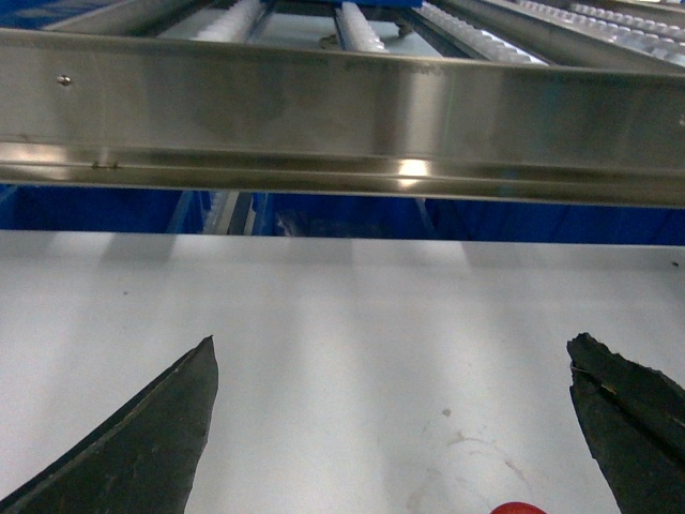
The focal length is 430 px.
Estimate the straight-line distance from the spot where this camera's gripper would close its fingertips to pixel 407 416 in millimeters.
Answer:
207

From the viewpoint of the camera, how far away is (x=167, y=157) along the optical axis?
29.9 cm

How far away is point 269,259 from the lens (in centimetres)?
37.8

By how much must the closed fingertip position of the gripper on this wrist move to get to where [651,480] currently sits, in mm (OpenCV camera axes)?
(45, 16, -23)

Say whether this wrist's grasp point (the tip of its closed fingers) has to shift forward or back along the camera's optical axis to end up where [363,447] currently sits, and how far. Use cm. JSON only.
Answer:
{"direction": "forward", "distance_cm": 17.2}

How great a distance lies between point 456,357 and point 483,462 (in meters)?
0.08

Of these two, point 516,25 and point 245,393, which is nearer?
point 245,393

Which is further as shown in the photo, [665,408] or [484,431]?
[484,431]

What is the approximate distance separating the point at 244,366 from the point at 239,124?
16.5 cm

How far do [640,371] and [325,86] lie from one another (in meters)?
0.24

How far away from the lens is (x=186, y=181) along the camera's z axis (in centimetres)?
30.6

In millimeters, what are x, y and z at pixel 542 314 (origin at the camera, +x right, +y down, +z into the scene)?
(160, 40, 364)

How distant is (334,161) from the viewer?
30.6 centimetres

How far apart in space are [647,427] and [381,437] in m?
0.22

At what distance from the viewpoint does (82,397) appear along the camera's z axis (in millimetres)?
280

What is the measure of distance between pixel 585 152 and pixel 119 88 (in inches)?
12.45

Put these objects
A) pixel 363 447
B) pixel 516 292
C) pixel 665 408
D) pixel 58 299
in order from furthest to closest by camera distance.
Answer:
pixel 516 292 > pixel 58 299 > pixel 363 447 > pixel 665 408

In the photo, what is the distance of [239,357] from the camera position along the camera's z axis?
30.9 centimetres

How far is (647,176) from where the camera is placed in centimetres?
33.3

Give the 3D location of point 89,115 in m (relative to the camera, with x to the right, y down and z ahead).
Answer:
(-0.166, -0.096, 0.271)

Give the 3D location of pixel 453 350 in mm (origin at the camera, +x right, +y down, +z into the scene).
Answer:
(77, 64, 330)

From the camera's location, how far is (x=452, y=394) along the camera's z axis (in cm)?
30.4

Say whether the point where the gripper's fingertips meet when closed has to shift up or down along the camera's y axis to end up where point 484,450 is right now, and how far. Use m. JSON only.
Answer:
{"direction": "down", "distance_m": 0.095}

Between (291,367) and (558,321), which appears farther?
(558,321)

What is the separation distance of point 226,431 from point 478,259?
261mm

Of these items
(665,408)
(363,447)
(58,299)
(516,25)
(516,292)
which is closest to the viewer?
(665,408)

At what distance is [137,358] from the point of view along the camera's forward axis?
0.30 meters
